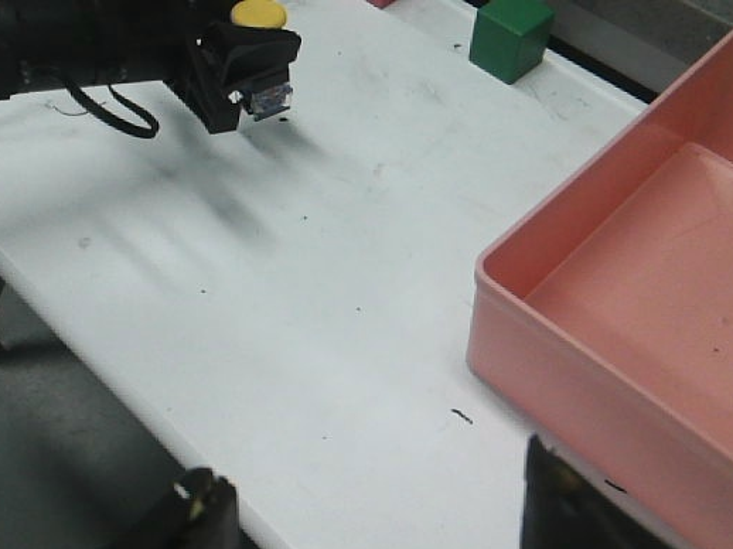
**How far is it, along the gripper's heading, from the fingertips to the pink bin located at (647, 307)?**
357 millimeters

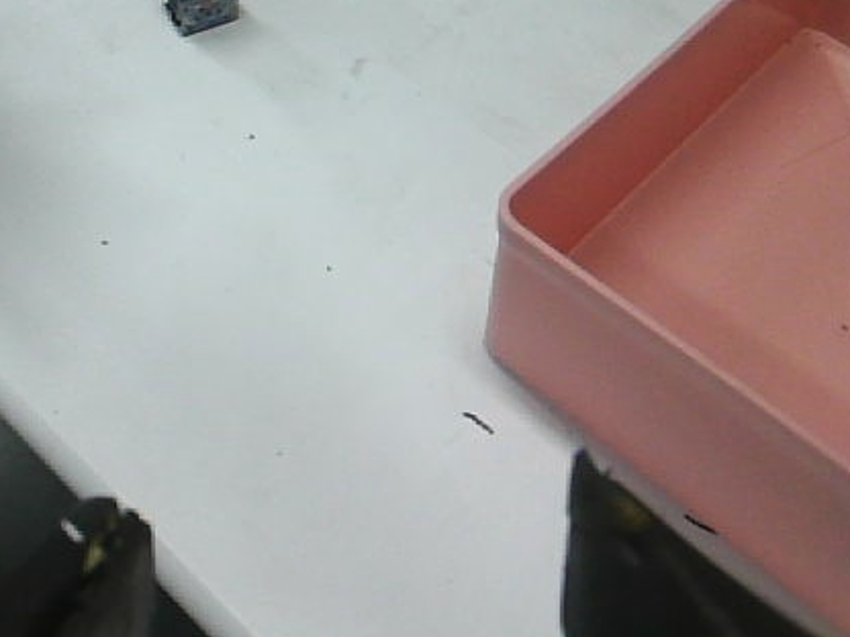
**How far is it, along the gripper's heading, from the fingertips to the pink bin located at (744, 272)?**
356 millimeters

